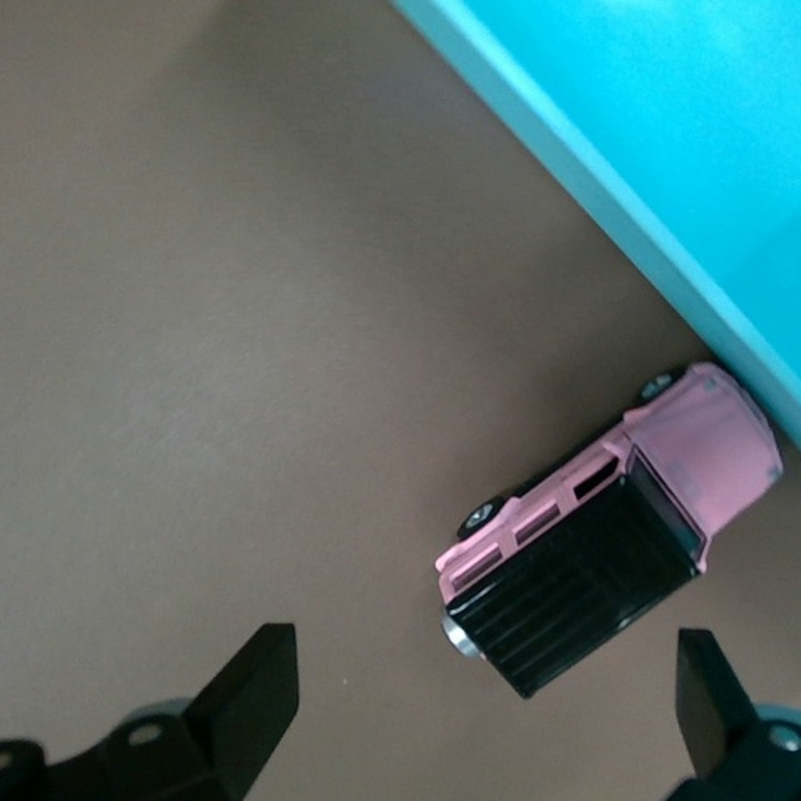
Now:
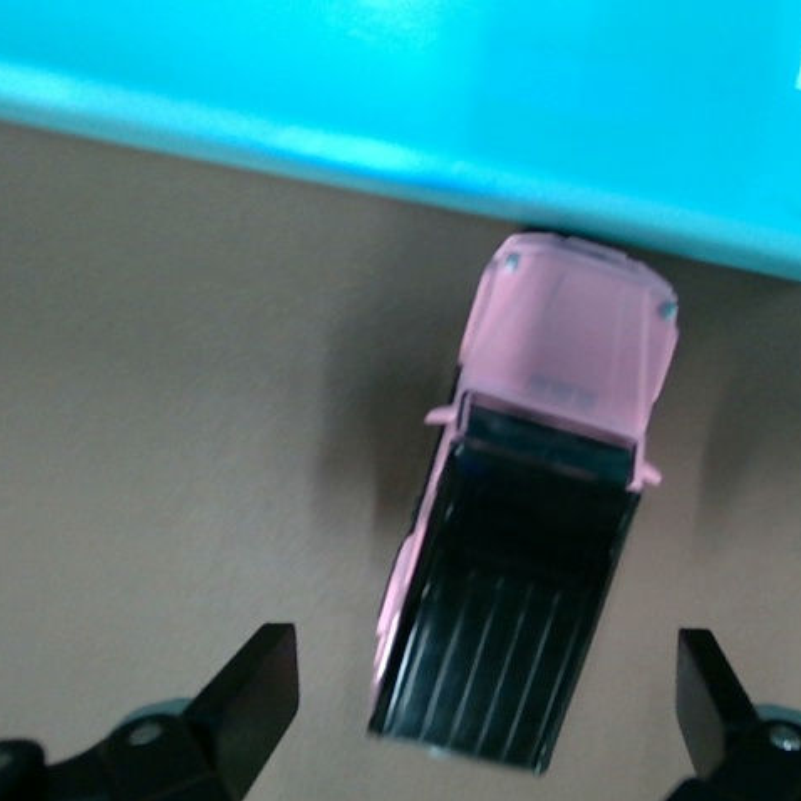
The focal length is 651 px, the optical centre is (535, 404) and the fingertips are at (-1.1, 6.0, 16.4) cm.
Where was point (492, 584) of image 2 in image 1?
[584, 568]
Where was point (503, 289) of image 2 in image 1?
[692, 397]
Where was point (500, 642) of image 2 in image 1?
[561, 604]
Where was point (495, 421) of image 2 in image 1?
[641, 473]
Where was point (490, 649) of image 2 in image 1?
[554, 604]
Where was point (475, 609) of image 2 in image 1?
[564, 576]
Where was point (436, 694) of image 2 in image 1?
[504, 612]
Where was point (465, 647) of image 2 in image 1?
[541, 595]
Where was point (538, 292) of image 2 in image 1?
[713, 414]
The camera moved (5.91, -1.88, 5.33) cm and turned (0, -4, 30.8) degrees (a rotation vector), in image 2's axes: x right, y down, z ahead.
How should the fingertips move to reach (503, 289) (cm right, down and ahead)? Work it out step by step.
In image 1: (692, 397)
Lens distortion: small
With the camera's turn undone = (692, 397) rotated by (0, 4, -30.8) degrees = (712, 304)
Shift in x = 712 - 503 = 209 px
Pixels from centre = 712 - 535 = 177 px
Depth = (focal length · move right - pixels from centre · move ahead) / shift = (651 · 5.91 - 177 · 5.33) / 209 = (3847.41 - 943.41) / 209 = 2904 / 209 = 13.9 cm
Right of the camera = (x - centre x) · depth / focal length = (503 - 535) · 13.9 / 651 = -0.7 cm
Down from the camera = (y - centre y) · depth / focal length = (289 - 404) · 13.9 / 651 = -2.5 cm
Offset = (right, down, depth) - fingertips = (-0.7, -2.5, 13.9) - (-1.1, 6.0, 16.4) = (0.4, -8.5, -2.5) cm
Would the fingertips close on that exact spot? no
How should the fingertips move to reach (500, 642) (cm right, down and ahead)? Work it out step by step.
In image 1: (561, 604)
Lens distortion: small
With the camera's turn undone = (561, 604) rotated by (0, 4, -30.8) degrees = (705, 552)
Shift in x = 705 - 500 = 205 px
Pixels from centre = 705 - 535 = 170 px
Depth = (focal length · move right - pixels from centre · move ahead) / shift = (651 · 5.91 - 170 · 5.33) / 205 = (3847.41 - 906.1) / 205 = 2941.31 / 205 = 14.3 cm
Right of the camera = (x - centre x) · depth / focal length = (500 - 535) · 14.3 / 651 = -0.8 cm
Down from the camera = (y - centre y) · depth / focal length = (642 - 404) · 14.3 / 651 = 5.2 cm
Offset = (right, down, depth) - fingertips = (-0.8, 5.2, 14.3) - (-1.1, 6.0, 16.4) = (0.3, -0.8, -2.1) cm
Would the fingertips close on that exact spot? yes
